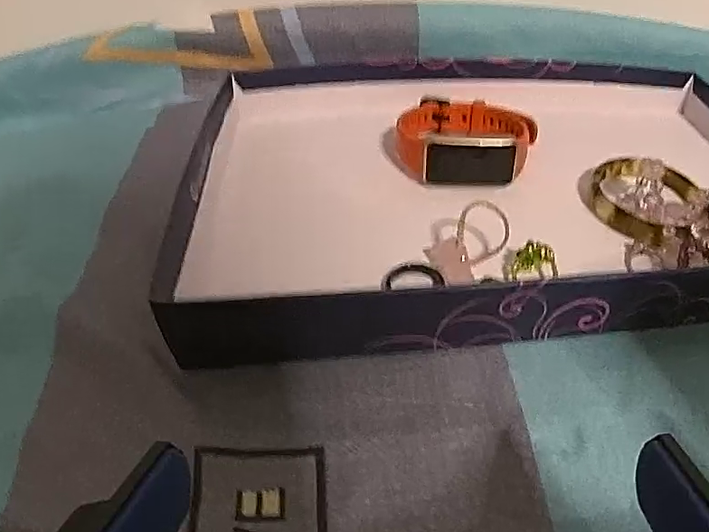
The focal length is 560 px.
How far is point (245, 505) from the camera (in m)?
0.145
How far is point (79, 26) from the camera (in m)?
0.332
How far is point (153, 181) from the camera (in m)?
0.260
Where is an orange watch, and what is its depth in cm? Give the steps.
Location: (445, 141)
Edge pixels: (396, 140), (532, 144)
Size in pixels = √((532 − 396)² + (144 − 140)²) = 136 px
Actual size ≈ 6.3 cm
Distance = focal length × actual size / size in pixels = 560 × 6.3 / 136 = 25.9 cm
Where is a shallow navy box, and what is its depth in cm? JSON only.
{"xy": [209, 333], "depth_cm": 16.8}
